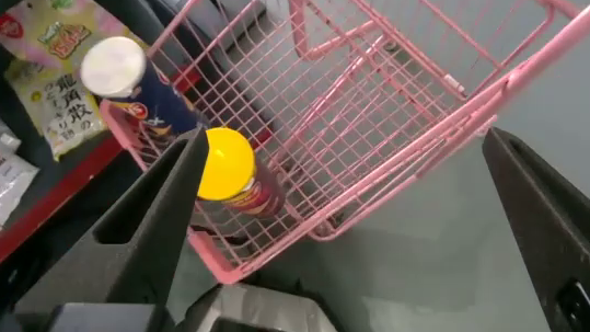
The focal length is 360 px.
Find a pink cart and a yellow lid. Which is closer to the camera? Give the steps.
Pink cart: pixel (457, 47), depth ≈ 112.5 cm
Yellow lid: pixel (228, 172), depth ≈ 33.2 cm
Comparison: 33.2 < 112.5
Answer: yellow lid
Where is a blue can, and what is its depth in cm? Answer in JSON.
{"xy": [122, 77], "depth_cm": 37.8}
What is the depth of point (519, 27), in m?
1.128
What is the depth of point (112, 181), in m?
1.142
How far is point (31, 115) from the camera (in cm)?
74.0
